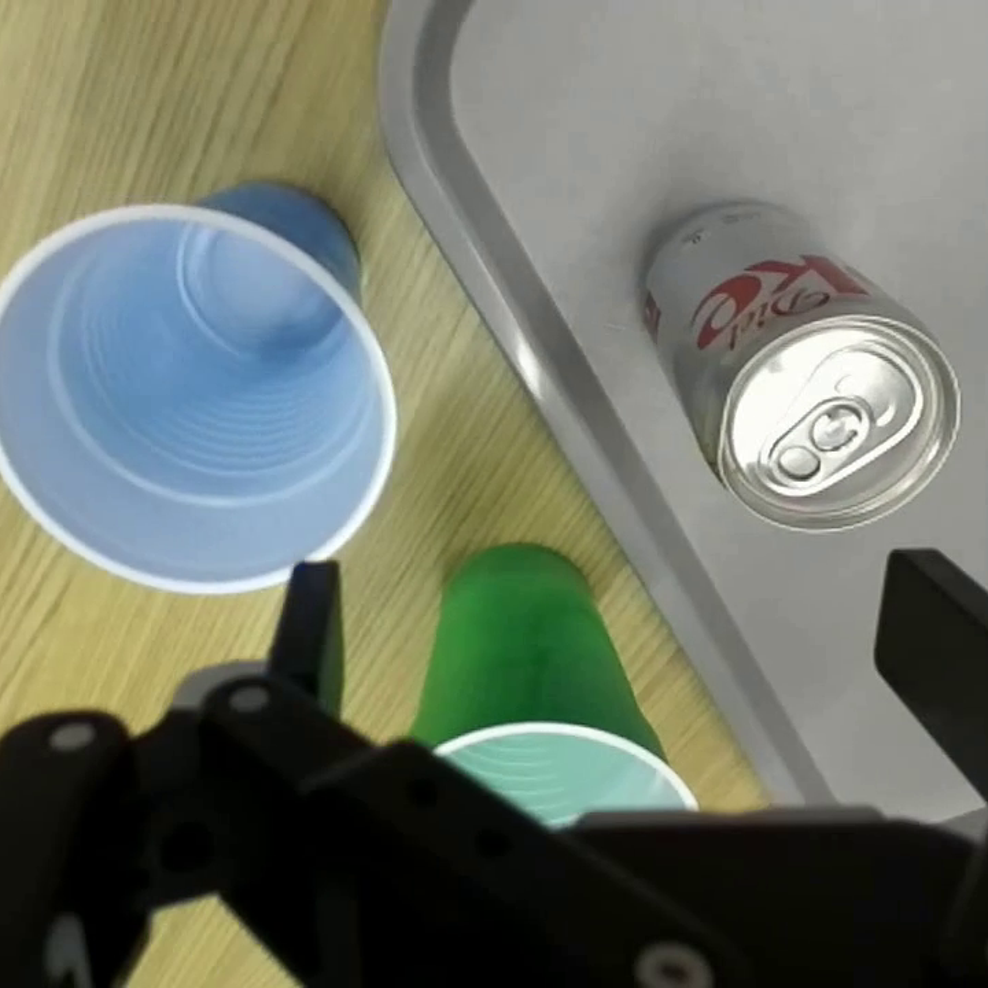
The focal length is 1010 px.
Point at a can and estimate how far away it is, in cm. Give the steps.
Pixel: (807, 365)
Edge pixels: (704, 452), (873, 283)
Size in pixels = √((873 − 704)² + (452 − 283)²) = 239 px
True size ≈ 5.2 cm
Distance from the camera = focal length × true size / size in pixels = 1010 × 5.2 / 239 = 22.0 cm
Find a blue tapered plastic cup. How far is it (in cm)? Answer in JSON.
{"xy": [185, 406], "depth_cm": 29.5}
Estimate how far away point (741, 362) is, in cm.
22.4
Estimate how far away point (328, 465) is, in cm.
26.1
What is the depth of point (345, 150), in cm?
30.8
